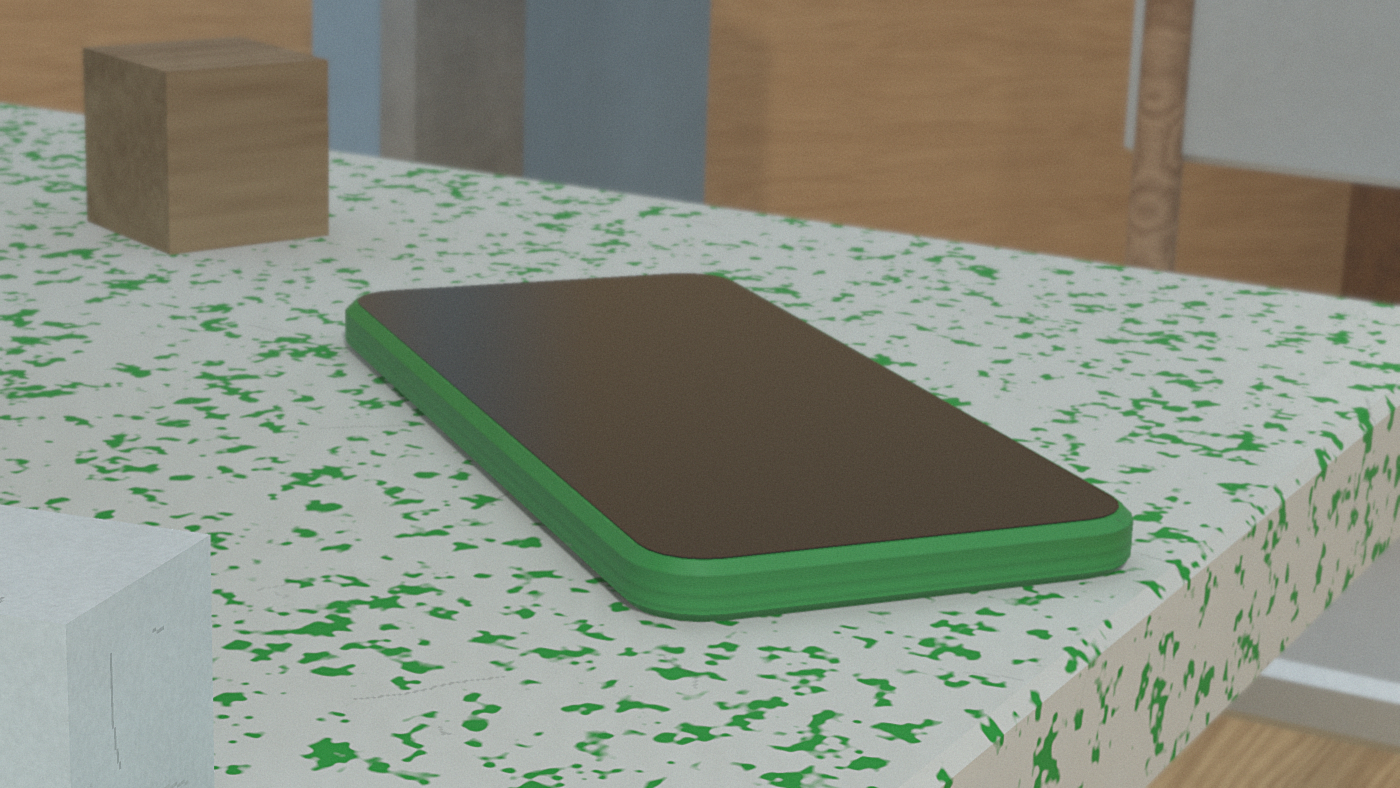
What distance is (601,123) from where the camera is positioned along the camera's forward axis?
7.998ft

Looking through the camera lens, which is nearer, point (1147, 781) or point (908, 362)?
point (1147, 781)

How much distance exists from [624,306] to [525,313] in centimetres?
1.8

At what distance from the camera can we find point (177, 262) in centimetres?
50.7

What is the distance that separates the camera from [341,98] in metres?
2.196

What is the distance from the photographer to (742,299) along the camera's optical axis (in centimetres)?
45.9

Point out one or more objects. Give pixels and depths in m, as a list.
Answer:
- cube (206, 143): 0.512 m

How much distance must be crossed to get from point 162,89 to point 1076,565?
23.4 cm

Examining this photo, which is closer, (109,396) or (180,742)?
(180,742)

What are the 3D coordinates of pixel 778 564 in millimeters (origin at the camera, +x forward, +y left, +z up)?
(329, -10, -21)

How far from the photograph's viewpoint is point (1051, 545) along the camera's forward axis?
0.344 meters

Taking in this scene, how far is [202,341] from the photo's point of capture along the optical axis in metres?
0.451

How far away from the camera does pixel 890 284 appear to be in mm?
510

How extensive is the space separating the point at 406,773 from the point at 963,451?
0.120 m

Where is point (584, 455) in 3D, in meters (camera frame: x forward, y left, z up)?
(0.367, 0.016, -0.008)

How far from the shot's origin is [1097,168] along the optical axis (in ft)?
9.974

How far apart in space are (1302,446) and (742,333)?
3.60 inches

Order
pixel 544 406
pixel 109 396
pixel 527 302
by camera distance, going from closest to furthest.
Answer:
pixel 544 406, pixel 109 396, pixel 527 302
